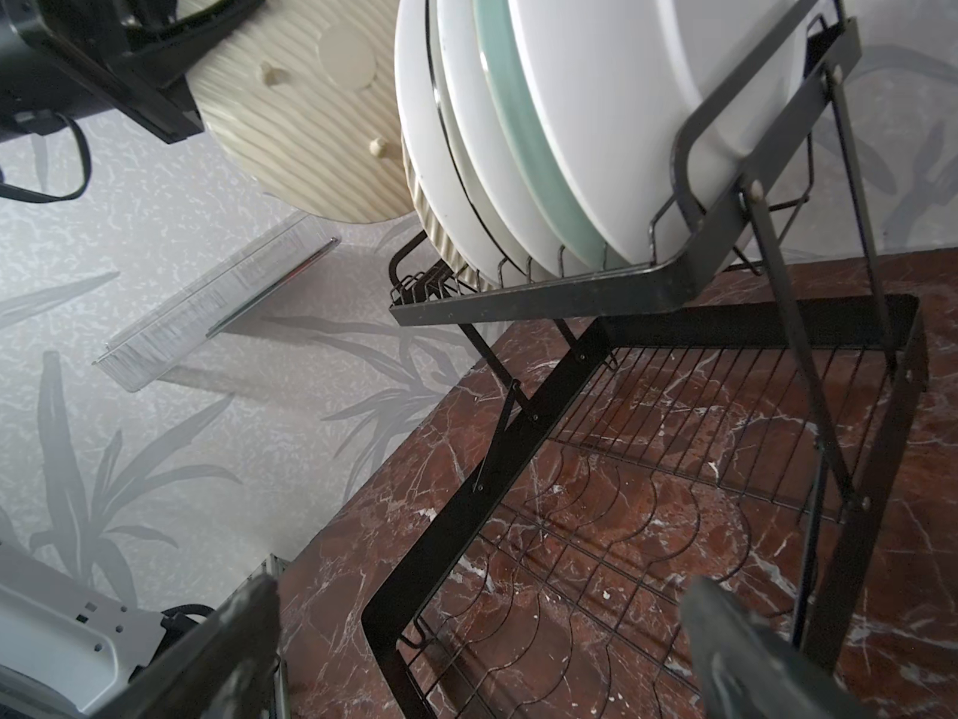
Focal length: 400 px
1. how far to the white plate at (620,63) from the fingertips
0.151 metres
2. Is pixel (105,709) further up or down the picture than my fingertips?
down
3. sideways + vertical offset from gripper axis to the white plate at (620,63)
right: 0.045 metres, up: 0.110 metres
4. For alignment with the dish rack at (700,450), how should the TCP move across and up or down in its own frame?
right: 0.201 metres, down: 0.144 metres
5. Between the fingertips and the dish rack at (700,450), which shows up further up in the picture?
the dish rack at (700,450)
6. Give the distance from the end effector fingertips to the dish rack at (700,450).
0.341 metres
